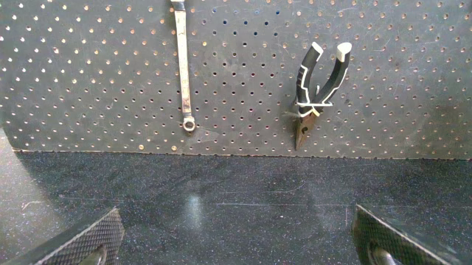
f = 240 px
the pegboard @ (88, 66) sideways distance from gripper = left 210 mm
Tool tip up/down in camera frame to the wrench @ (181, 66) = up
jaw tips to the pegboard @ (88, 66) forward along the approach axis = 245 mm
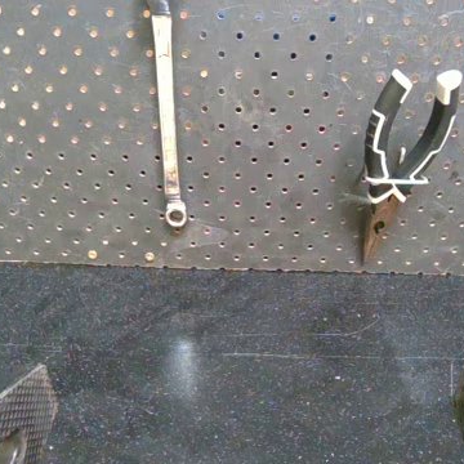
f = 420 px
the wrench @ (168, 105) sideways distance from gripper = left 73 mm
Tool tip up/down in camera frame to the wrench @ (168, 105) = up
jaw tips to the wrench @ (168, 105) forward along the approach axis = 250 mm
